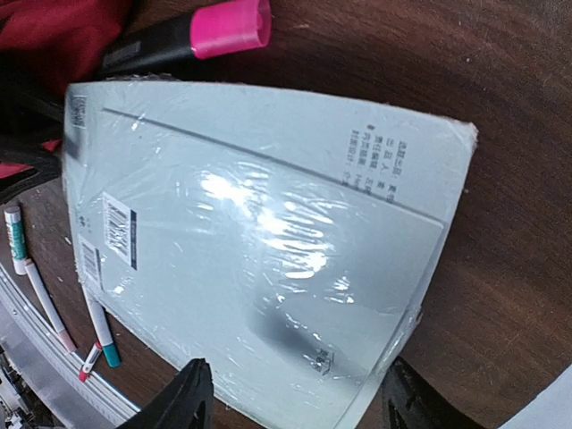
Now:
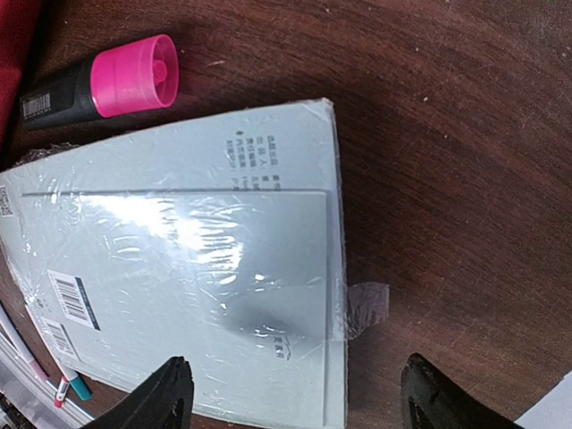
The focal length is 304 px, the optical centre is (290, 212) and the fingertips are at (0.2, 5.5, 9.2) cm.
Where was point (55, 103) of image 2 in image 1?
[145, 48]
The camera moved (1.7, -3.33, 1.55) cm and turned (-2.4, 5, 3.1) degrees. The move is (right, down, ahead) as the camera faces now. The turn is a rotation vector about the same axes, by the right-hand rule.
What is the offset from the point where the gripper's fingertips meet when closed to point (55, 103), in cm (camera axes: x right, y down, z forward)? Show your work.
Same point in image 1: (145, 48)
Lens distortion: large, but it has little effect on this depth
Corrected for the turn = (145, 48) rotated by (2.4, -5, -3.1) degrees = (97, 32)
Parallax in y = 32 − 103 = -71 px
Pixels from centre = 32 − 212 = -180 px
Depth = (focal length × move down − pixels from centre × move ahead) ÷ parallax = (304 × (-3.33) − (-180) × 1.55) ÷ (-71) = (-1012.32 − (-279)) ÷ (-71) = -733.32 ÷ (-71) = 10.3 cm
Right of the camera ≈ -10.7 cm
Down from the camera ≈ -5.0 cm
Offset = (right, down, depth) − fingertips = (-10.7, -5.0, 10.3) − (0.2, 5.5, 9.2) = (-10.9, -10.5, 1.1) cm
Between the fingers? no
